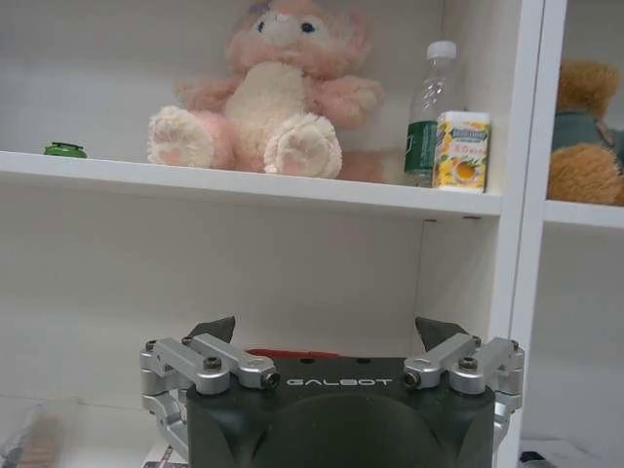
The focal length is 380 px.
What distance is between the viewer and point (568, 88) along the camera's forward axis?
45.2 cm

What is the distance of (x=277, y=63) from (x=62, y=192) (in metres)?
0.379

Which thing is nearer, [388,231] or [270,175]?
[270,175]

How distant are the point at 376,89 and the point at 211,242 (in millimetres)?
313

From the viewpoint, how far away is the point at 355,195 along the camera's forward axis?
0.325 m

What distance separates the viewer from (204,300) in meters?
0.567

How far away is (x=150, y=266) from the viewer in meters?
0.567

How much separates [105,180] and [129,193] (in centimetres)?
16.5

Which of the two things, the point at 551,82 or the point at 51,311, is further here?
the point at 51,311

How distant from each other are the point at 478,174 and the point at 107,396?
1.951ft

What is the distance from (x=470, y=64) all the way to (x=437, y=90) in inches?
1.89

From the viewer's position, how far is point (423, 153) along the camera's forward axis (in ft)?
1.361

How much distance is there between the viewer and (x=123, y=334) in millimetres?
571

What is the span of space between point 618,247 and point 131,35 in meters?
0.784

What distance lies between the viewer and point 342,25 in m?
0.474

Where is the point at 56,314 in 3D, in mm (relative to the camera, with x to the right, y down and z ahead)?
(-382, 118, 572)

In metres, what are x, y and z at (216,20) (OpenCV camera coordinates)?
(-0.133, -0.316, 0.553)

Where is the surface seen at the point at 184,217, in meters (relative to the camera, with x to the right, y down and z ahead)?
(-0.182, -0.028, 0.564)

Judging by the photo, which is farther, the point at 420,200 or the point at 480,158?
the point at 480,158

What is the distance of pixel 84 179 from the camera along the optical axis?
34.3 centimetres

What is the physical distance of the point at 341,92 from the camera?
430 mm
